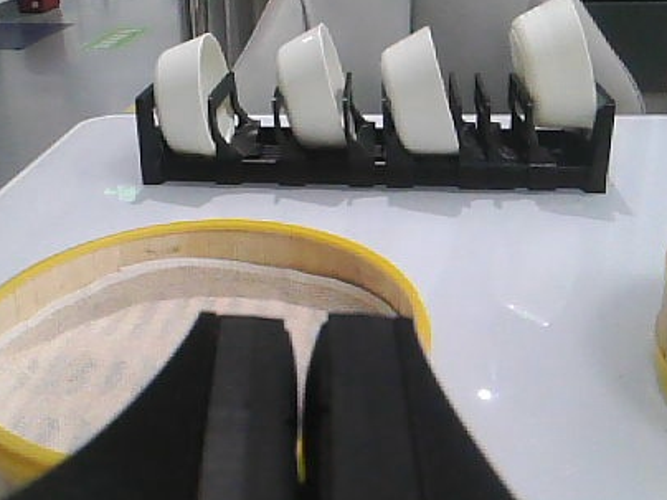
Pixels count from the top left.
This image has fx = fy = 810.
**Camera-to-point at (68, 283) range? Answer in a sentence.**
Its depth is about 17.9 inches.

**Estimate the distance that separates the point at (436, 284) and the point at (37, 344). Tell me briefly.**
Straight line: 10.1 inches.

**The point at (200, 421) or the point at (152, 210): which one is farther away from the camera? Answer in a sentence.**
I think the point at (152, 210).

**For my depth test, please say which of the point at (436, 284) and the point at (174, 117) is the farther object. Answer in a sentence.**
The point at (174, 117) lies farther out.

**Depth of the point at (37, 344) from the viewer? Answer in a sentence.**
It's 17.1 inches away.

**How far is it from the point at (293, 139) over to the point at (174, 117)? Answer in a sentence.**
I'd say 4.3 inches.

